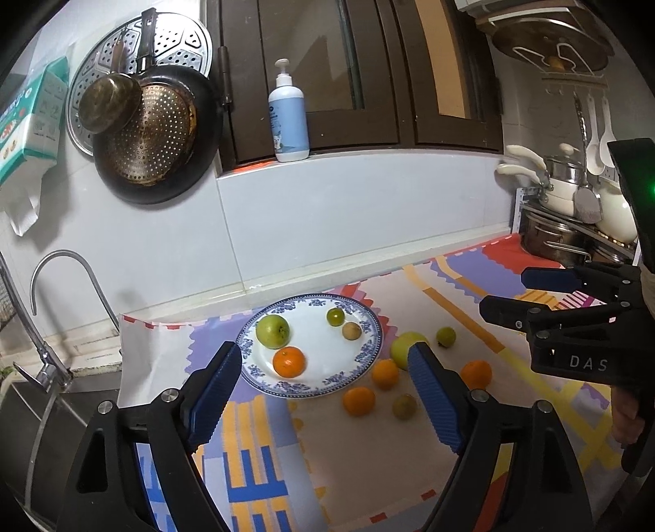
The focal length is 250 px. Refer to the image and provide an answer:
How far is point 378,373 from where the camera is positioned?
27.1cm

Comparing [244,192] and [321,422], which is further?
[244,192]

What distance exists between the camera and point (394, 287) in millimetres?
466

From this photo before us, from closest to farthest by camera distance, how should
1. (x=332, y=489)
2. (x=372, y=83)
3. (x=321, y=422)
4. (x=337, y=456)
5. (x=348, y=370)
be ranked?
(x=332, y=489), (x=337, y=456), (x=321, y=422), (x=348, y=370), (x=372, y=83)

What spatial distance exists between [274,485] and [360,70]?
66.4 centimetres

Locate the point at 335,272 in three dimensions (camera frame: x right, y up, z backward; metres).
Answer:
(0.020, 0.010, -0.466)

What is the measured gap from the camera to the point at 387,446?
0.682 ft

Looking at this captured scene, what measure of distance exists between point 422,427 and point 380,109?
0.547 metres

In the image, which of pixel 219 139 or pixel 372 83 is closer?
pixel 219 139

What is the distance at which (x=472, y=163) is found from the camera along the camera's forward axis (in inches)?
18.15

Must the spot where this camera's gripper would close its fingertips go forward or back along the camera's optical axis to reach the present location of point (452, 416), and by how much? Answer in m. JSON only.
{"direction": "back", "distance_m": 0.066}

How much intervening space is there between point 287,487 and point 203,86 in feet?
1.638

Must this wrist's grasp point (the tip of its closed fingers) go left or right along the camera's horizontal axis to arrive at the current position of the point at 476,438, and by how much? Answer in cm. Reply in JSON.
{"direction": "right", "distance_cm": 4.4}

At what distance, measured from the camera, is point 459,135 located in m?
0.492

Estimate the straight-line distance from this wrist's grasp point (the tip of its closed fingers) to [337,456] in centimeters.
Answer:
16.3

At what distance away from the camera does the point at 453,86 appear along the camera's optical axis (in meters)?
0.432

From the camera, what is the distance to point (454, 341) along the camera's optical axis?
12.26 inches

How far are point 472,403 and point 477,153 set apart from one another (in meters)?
0.620

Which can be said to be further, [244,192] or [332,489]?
[244,192]

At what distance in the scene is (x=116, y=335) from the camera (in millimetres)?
379

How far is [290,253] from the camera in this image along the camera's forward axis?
43.8cm

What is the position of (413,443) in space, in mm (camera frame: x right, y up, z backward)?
(91, -169, -205)

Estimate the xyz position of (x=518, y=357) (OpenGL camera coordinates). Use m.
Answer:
(0.274, -0.112, -0.263)

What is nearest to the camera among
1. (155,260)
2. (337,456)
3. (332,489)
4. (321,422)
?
(332,489)

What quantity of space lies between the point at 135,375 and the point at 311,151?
0.501m

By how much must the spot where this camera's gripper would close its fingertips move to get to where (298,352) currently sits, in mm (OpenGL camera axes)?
(-33, -60, -180)

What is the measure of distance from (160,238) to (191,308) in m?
0.137
